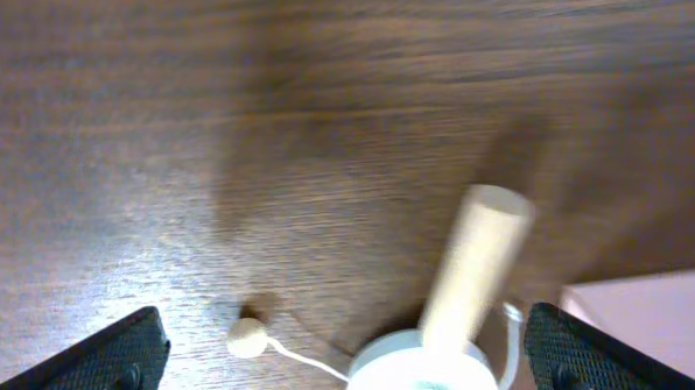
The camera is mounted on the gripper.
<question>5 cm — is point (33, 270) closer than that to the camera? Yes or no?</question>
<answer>No.</answer>
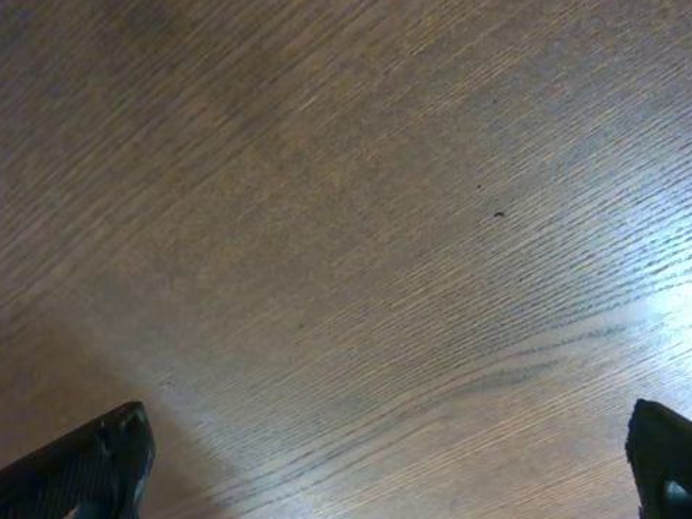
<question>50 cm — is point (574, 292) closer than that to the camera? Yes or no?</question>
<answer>Yes.</answer>
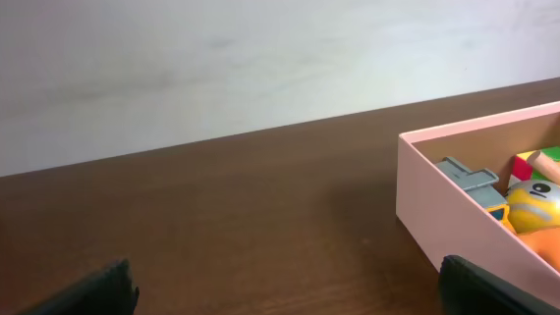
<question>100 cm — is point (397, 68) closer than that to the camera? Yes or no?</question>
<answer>Yes.</answer>
